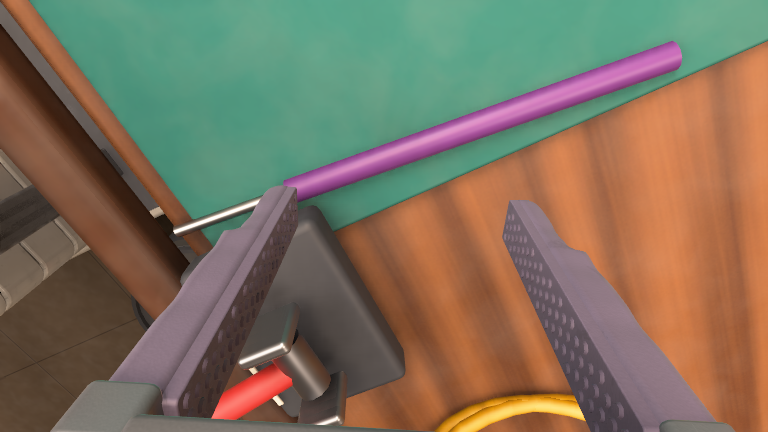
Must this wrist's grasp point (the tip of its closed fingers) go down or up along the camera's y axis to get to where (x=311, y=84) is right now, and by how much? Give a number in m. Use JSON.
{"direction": "up", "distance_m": 0.068}

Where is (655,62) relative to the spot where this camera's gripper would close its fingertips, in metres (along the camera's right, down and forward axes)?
(0.132, -0.077, 0.052)

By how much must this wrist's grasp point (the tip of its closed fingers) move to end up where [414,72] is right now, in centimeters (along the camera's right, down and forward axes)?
(0.9, -7.4, 5.8)

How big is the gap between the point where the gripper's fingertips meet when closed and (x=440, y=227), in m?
0.11

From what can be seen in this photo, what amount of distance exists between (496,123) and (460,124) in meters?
0.02

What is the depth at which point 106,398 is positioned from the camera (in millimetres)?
71

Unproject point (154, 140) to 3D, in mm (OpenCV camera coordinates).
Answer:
(-127, -42, 238)

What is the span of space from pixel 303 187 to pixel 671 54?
204 mm

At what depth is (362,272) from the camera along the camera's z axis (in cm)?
28.6

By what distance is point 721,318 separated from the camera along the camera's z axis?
0.31 m

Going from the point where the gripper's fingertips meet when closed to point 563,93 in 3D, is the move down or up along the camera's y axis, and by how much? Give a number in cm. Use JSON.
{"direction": "up", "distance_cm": 6.3}

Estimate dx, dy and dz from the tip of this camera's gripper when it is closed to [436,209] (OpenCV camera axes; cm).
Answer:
(2.6, -0.3, 9.9)

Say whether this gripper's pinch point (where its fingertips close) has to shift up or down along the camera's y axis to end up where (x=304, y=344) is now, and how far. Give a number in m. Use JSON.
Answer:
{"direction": "down", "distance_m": 0.070}

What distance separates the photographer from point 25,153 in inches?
8.87

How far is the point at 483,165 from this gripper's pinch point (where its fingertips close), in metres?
0.10

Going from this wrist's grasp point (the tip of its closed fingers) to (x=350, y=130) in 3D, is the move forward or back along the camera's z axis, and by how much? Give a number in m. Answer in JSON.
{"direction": "forward", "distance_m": 0.070}

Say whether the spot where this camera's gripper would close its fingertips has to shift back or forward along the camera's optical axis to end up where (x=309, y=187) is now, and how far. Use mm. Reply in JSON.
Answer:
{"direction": "forward", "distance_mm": 77}

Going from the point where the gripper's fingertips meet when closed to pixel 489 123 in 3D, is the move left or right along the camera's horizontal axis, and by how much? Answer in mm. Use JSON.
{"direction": "right", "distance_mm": 50}

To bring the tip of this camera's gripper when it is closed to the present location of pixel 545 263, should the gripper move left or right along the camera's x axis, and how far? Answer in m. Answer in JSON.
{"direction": "right", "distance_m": 0.040}
